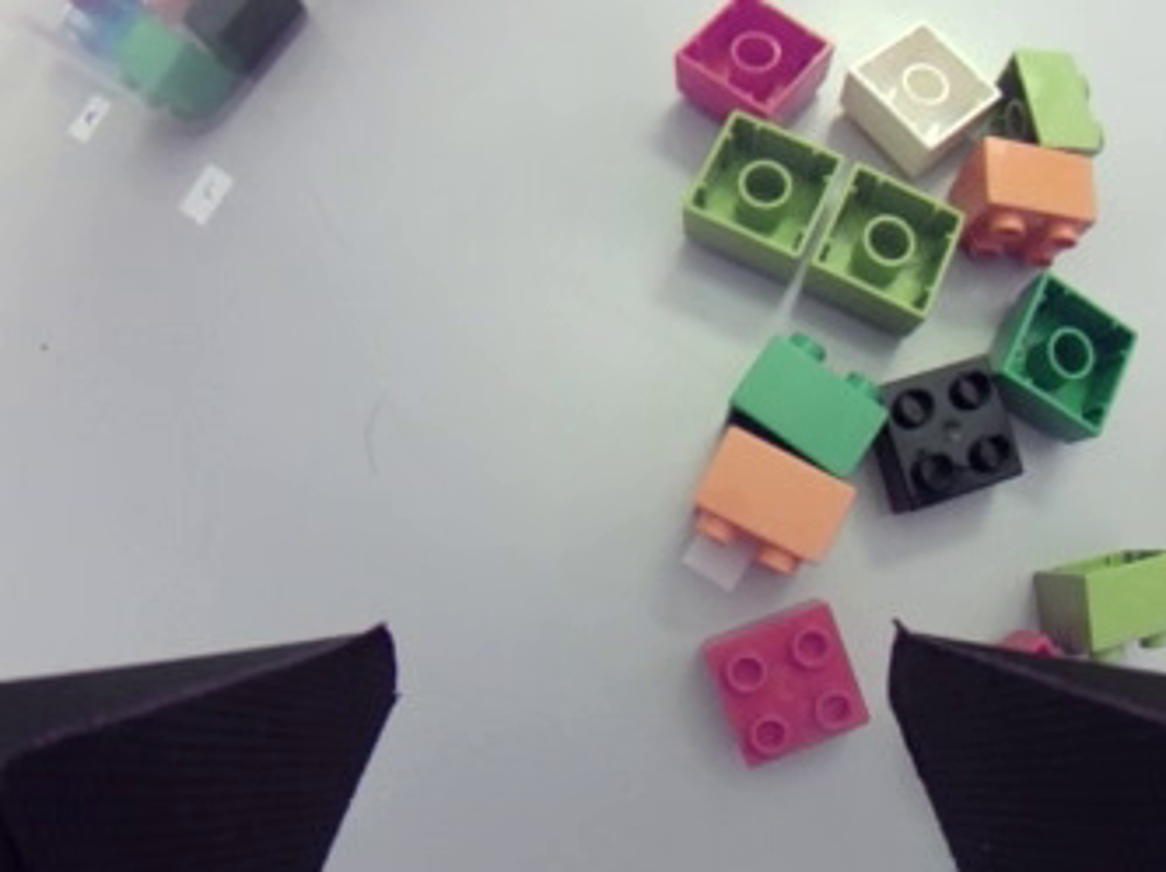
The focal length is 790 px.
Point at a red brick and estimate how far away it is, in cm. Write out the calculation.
Pixel: (786, 688)
Opposite edges: (722, 707), (847, 660)
Size in pixels = √((847 − 722)² + (707 − 660)²) = 134 px
Real size ≈ 3.1 cm
Depth = focal length × real size / size in pixels = 790 × 3.1 / 134 = 18.3 cm
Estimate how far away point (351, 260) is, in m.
0.218
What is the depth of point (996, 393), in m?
0.182
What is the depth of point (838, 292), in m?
0.195
